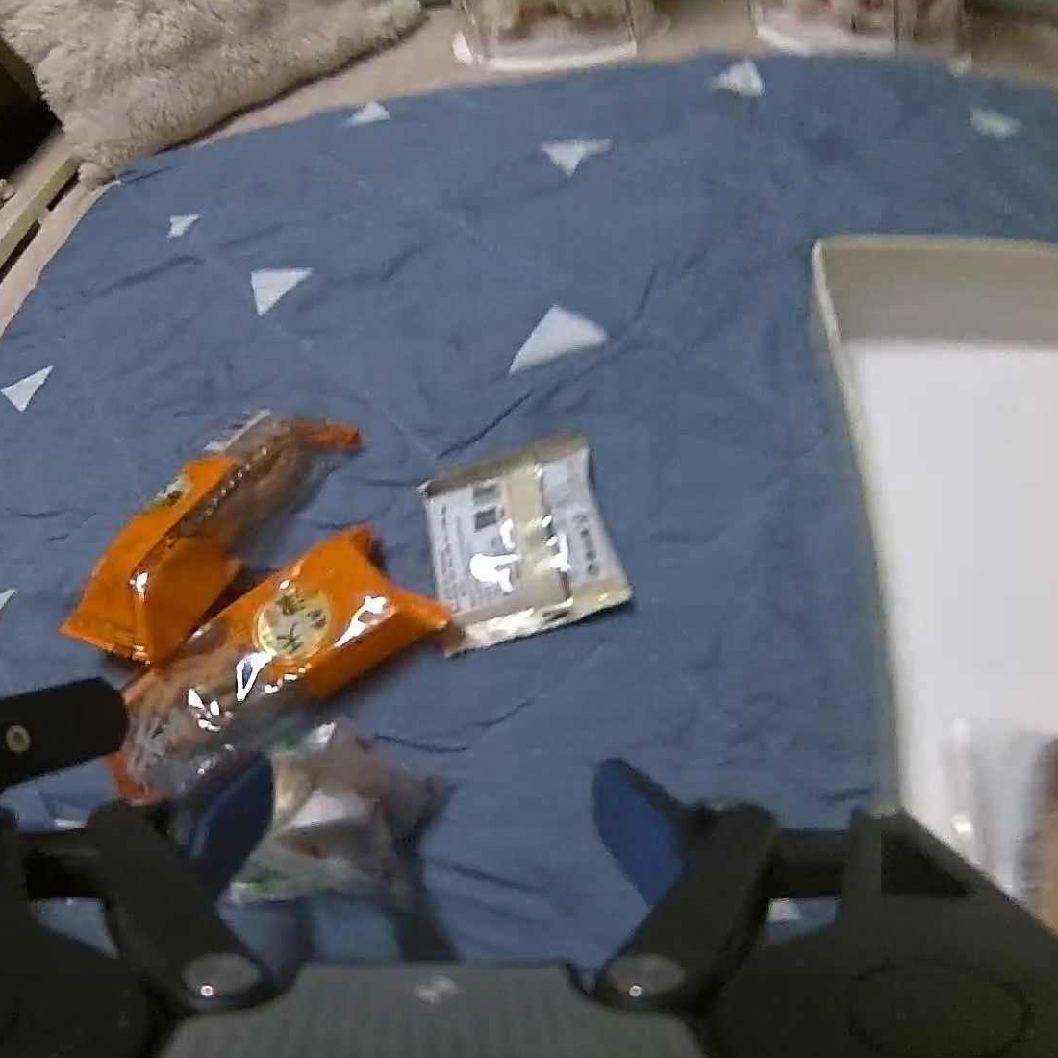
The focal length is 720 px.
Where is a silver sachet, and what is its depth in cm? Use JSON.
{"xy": [522, 539], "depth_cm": 24.9}
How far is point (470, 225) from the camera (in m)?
0.343
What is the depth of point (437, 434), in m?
0.290
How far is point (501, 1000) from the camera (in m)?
0.054
